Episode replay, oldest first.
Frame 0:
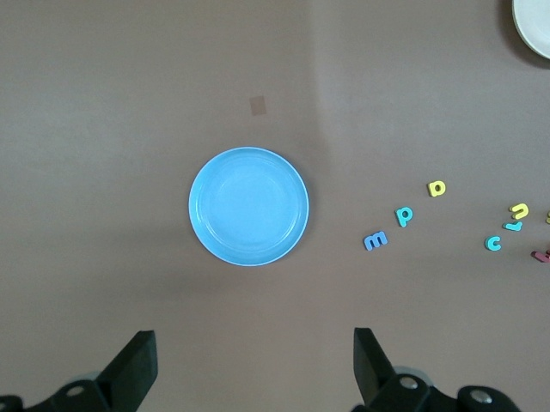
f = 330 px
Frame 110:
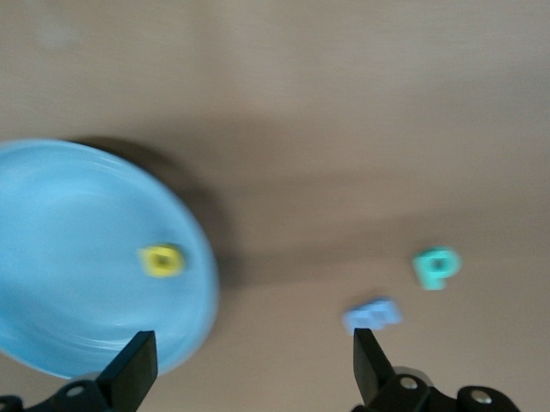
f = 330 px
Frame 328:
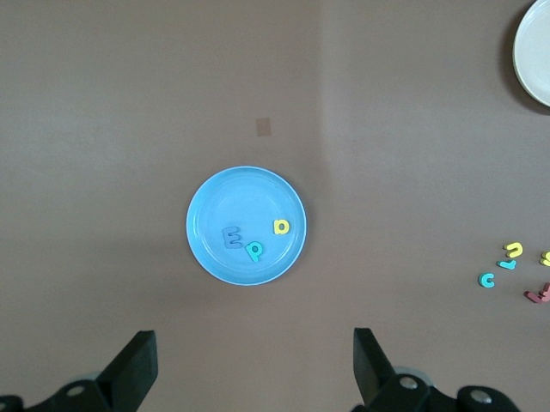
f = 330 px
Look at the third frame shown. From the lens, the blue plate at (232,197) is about 0.559 m away.
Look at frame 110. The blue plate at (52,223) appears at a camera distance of 0.243 m.
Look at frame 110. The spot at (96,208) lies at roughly 0.237 m from the camera.
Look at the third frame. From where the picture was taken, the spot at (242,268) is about 0.564 m away.
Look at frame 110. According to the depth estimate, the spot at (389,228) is 0.242 m from the camera.
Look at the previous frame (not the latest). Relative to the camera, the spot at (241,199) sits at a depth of 0.238 m.
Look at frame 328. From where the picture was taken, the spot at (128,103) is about 0.557 m away.
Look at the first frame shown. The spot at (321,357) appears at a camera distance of 0.604 m.
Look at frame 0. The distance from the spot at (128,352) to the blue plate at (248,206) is 0.440 m.
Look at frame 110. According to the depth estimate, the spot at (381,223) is 0.241 m from the camera.
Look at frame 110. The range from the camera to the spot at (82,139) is 0.226 m.
